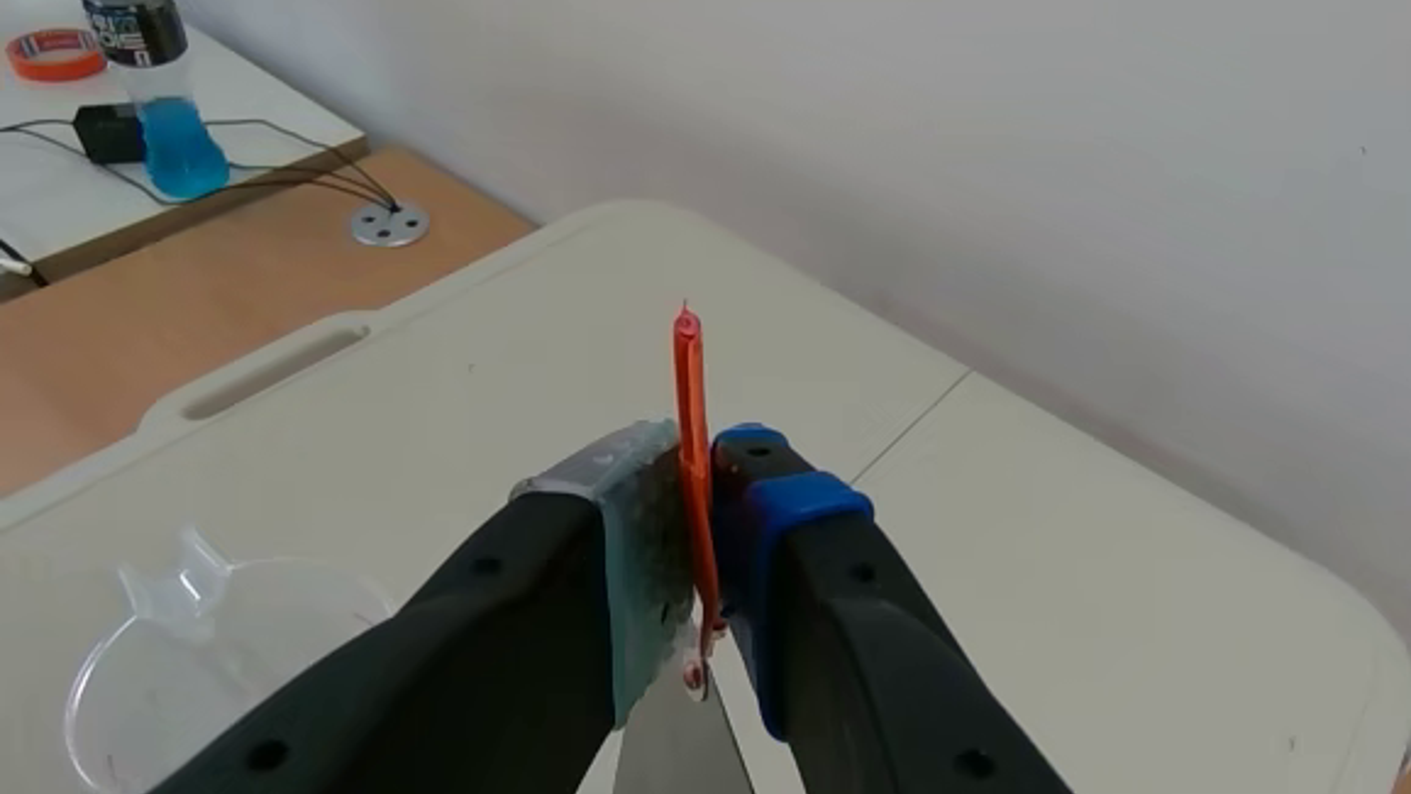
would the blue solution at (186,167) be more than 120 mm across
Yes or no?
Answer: No.
